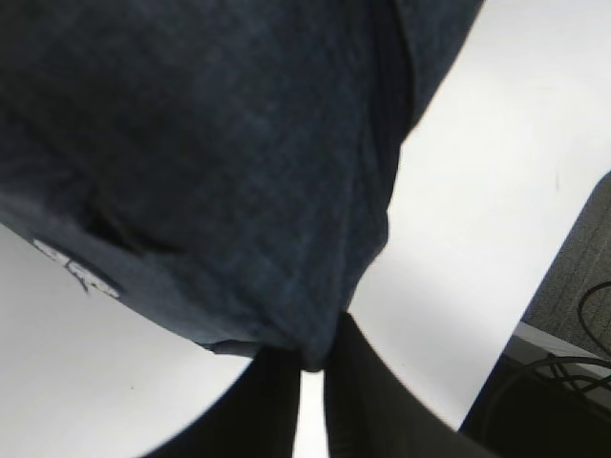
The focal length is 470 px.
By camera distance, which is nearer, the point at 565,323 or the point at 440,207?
the point at 440,207

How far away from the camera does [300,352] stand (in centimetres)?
9.8

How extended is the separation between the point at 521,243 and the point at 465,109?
0.234 ft

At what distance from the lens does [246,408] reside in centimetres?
7.5

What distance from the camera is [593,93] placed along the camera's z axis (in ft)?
0.823

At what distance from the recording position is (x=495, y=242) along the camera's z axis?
229 millimetres

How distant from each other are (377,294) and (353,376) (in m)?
0.131

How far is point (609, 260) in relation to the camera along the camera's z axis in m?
0.985

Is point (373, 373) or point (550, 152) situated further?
point (550, 152)

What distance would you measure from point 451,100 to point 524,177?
5.4cm

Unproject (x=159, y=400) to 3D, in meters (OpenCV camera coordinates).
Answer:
(-0.057, 0.073, 0.185)

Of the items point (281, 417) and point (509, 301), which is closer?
point (281, 417)

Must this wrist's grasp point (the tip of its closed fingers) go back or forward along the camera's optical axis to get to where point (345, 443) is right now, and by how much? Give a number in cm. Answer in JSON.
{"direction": "back", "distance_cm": 3.9}

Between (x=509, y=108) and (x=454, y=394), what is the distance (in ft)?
0.465

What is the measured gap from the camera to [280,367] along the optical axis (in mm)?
89

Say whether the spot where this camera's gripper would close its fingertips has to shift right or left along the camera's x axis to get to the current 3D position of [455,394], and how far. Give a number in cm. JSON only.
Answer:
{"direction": "right", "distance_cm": 6.8}

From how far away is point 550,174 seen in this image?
0.784 feet

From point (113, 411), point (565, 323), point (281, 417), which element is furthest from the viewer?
point (565, 323)

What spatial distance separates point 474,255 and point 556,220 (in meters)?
0.049

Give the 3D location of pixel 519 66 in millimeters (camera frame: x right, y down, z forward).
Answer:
(108, -74, 239)

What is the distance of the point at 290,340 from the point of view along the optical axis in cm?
10.0

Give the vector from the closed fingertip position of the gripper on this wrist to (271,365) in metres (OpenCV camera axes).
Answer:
(-0.009, -0.006, -0.031)

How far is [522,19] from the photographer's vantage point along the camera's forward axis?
243 mm

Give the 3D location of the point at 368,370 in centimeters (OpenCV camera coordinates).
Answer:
(1.2, 3.0, 8.9)

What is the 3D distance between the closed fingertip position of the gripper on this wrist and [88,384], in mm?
107

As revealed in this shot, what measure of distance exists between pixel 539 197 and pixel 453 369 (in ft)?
0.313

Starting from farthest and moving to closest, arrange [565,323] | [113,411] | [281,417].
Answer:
[565,323] > [113,411] > [281,417]
